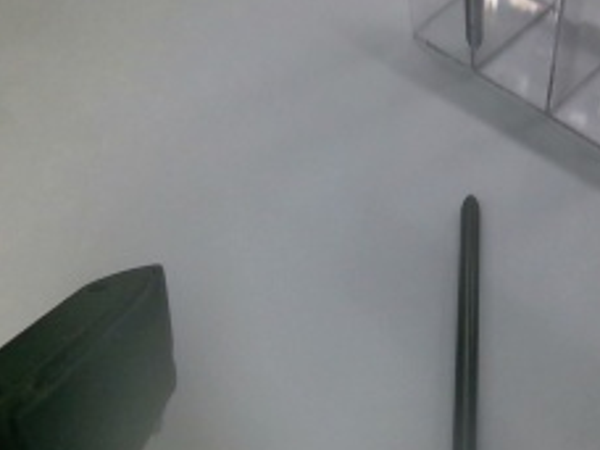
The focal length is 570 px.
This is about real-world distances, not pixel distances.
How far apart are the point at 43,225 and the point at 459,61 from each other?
0.20 metres

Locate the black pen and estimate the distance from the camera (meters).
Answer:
(467,330), 0.185 meters

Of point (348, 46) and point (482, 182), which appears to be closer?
point (482, 182)

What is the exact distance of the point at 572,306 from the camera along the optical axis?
18.2 centimetres

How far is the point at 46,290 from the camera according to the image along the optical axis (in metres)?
0.25

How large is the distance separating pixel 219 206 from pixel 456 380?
123mm

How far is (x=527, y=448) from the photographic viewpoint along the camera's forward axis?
0.16m

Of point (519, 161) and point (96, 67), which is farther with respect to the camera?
point (96, 67)

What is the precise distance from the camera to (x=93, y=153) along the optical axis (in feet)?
0.94

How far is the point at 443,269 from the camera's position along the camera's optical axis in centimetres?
20.4

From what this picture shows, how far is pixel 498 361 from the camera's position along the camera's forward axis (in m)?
0.18

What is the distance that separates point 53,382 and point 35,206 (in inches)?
9.01

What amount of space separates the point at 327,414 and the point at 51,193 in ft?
0.55

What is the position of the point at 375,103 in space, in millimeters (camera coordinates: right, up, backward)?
(34, 54, -257)

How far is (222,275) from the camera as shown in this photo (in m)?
0.23

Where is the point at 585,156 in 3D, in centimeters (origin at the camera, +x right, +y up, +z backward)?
(11.3, 2.7, -21.3)

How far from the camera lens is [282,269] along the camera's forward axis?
22.2 cm

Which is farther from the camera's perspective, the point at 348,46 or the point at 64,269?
the point at 348,46
